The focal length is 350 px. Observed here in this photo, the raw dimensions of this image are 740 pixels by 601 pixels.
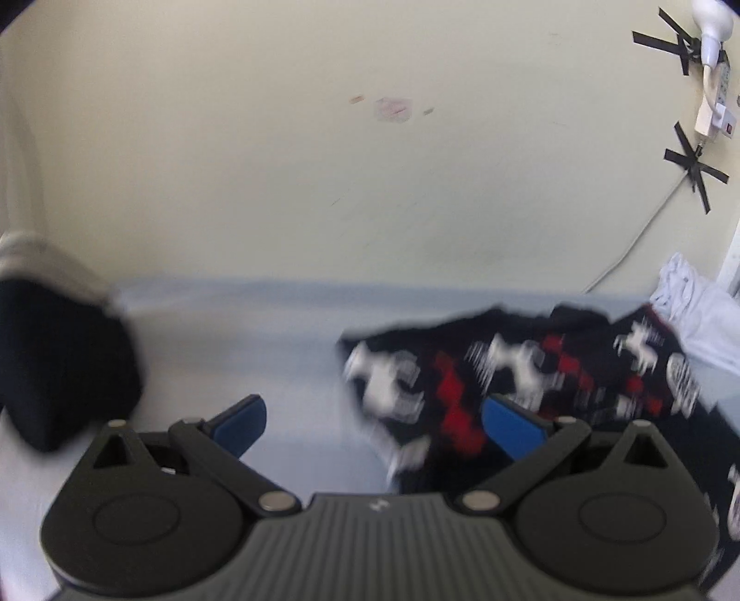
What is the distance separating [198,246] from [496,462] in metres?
0.41

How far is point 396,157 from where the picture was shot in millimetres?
354

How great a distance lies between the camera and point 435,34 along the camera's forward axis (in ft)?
0.88

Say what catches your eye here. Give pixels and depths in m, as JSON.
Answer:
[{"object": "patterned sweater", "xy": [532, 384], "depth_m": 0.253}, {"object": "bed", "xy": [286, 352], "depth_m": 0.317}]

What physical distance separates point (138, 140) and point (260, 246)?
0.22 meters

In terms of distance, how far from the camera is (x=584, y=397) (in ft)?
0.78

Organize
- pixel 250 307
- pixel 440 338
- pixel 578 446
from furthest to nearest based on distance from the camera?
pixel 250 307 > pixel 440 338 > pixel 578 446

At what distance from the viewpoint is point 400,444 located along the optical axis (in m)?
0.21

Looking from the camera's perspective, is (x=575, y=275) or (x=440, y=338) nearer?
(x=440, y=338)

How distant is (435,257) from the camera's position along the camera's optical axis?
1.406ft

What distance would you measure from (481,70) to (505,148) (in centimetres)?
9.8

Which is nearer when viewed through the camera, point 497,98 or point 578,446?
point 578,446

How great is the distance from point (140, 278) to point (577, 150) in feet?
2.02

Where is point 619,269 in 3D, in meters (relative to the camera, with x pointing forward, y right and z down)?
(0.446, 0.384, -0.075)

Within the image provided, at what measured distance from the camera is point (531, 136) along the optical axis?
0.34 m

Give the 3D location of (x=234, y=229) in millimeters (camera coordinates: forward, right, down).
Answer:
(388, -177, -107)

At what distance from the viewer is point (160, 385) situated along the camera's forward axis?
0.26m

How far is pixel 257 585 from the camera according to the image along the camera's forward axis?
3.8cm
